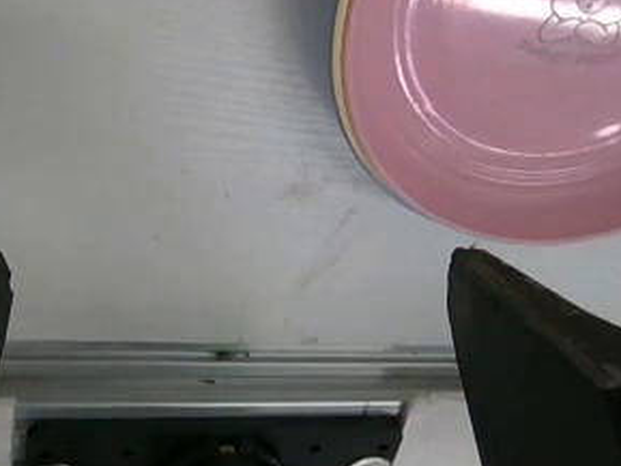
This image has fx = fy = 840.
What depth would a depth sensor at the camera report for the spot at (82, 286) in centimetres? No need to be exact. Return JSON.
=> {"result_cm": 37}
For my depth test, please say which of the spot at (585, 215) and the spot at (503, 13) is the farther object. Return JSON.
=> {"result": "spot at (585, 215)"}
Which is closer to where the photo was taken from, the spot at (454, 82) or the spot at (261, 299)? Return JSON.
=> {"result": "spot at (454, 82)"}
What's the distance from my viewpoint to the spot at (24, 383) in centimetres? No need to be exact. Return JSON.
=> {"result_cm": 40}
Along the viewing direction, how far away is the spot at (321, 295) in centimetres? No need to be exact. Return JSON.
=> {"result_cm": 41}
